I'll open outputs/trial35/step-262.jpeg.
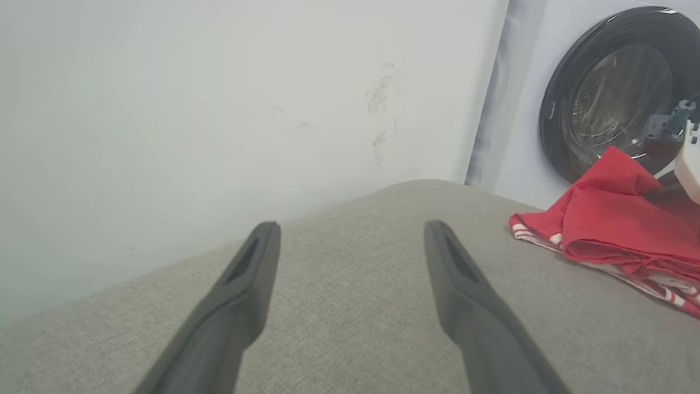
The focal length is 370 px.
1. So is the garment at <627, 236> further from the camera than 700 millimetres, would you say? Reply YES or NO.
NO.
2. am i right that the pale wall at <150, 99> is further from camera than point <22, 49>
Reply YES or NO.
YES.
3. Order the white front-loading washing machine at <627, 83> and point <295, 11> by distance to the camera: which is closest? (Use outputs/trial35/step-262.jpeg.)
Point <295, 11>.
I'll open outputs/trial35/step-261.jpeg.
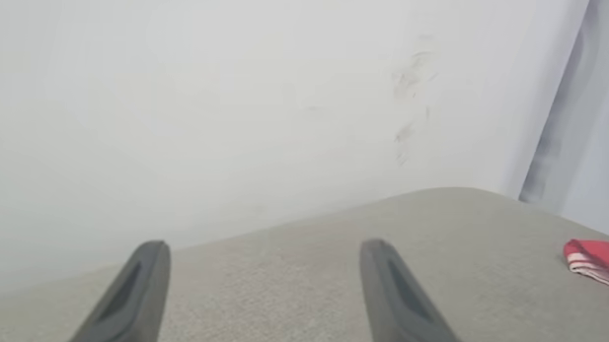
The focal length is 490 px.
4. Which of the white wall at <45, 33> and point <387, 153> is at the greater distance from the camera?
Point <387, 153>.
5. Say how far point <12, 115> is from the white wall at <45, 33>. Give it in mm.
About 78 millimetres.
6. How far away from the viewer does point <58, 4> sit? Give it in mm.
About 418 millimetres.
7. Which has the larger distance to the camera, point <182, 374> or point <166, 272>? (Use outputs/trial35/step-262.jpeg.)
Point <166, 272>.
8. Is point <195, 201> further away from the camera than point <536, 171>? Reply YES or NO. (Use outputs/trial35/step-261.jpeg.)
NO.
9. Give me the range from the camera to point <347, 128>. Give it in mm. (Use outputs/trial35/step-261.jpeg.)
About 701 millimetres.
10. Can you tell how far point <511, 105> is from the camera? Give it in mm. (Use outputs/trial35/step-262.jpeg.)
About 1009 millimetres.
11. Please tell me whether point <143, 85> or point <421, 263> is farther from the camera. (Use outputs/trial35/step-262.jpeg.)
Point <143, 85>.
